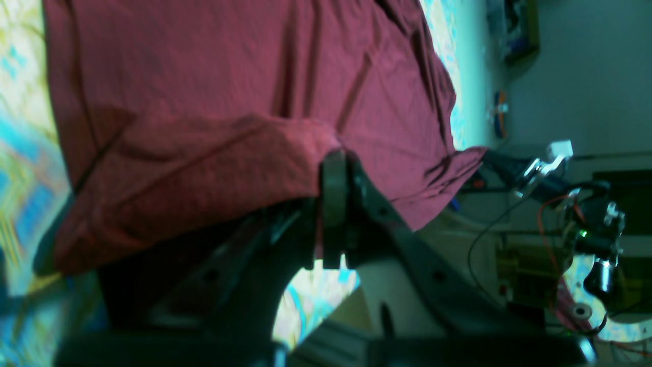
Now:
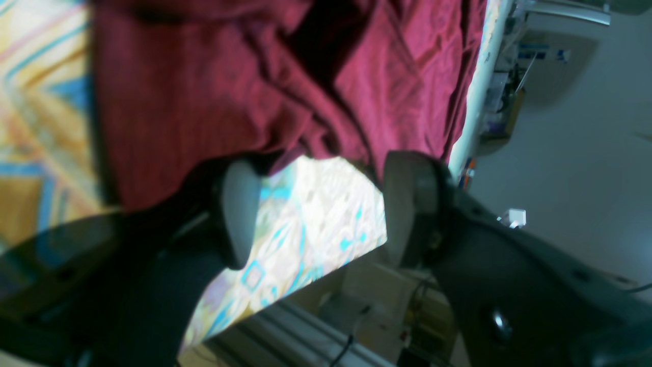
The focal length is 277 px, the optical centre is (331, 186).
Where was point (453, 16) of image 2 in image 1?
[373, 23]
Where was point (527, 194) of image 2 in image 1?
[585, 97]
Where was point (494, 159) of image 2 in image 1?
[530, 78]
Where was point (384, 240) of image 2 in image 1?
hidden
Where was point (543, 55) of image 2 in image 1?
out of view
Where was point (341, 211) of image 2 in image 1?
hidden
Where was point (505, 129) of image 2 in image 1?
[529, 41]
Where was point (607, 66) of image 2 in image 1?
out of view
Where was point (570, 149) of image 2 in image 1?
[615, 28]
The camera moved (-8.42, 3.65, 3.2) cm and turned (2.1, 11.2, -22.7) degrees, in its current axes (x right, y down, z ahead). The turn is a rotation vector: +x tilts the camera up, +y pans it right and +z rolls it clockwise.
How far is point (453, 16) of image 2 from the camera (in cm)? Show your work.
Same point in image 1: (373, 23)
Lens distortion: small
Corrected for the turn = (373, 23) rotated by (-2.1, -11.2, 22.7) degrees = (374, 58)
Parallax in x = 374 - 453 = -79 px
Pixels from centre = 374 - 331 = 43 px
Depth = (focal length * move right - pixels from centre * move ahead) / parallax = (277 * (-8.42) - 43 * 3.2) / (-79) = (-2332.34 - 137.6) / (-79) = -2469.94 / (-79) = 31.3 cm
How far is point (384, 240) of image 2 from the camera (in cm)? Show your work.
Same point in image 1: hidden, so can't triangulate
Depth ≈ 34.1 cm
